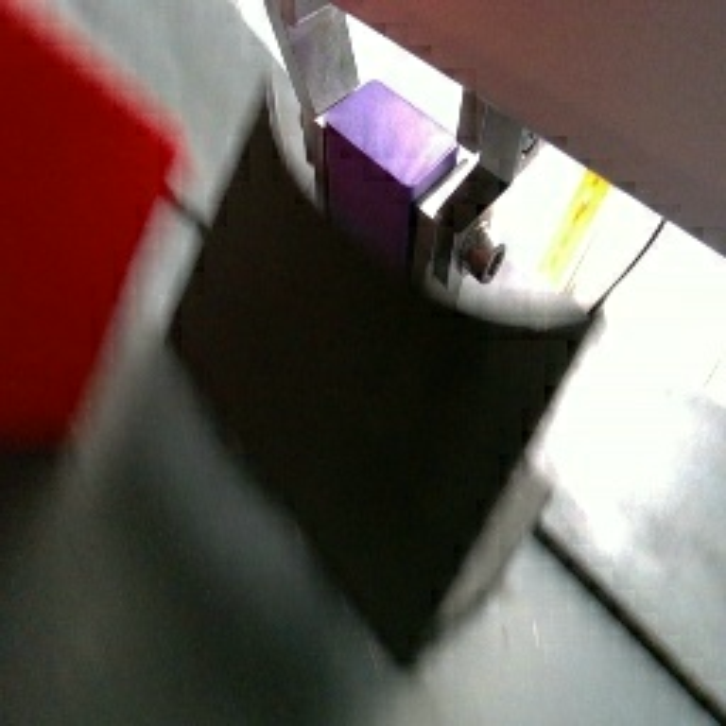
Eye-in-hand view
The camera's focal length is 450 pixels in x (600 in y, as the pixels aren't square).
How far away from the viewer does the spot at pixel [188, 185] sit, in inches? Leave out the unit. 14.8
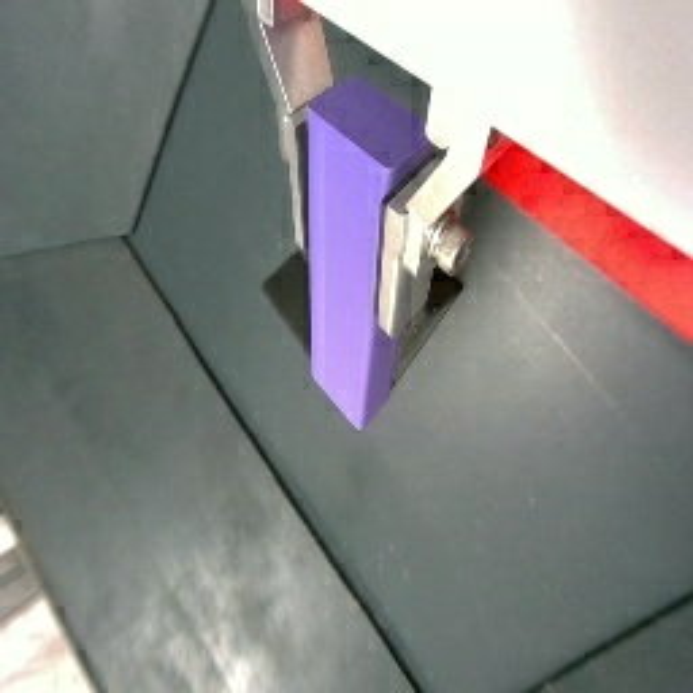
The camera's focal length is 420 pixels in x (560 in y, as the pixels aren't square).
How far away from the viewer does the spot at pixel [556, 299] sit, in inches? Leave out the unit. 11.1
